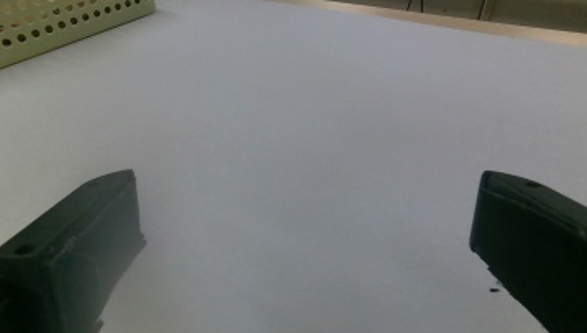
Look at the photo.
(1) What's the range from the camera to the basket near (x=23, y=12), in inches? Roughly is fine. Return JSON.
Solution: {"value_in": 13}
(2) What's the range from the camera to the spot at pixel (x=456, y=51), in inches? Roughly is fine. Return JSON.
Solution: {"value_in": 13}
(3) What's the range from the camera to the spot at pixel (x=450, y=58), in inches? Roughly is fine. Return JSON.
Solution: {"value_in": 13}
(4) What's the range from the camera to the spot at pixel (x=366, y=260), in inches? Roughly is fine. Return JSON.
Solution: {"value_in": 7}
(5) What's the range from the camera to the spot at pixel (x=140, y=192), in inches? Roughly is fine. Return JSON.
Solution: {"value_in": 8}
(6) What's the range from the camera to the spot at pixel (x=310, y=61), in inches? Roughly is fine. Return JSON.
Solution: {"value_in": 13}
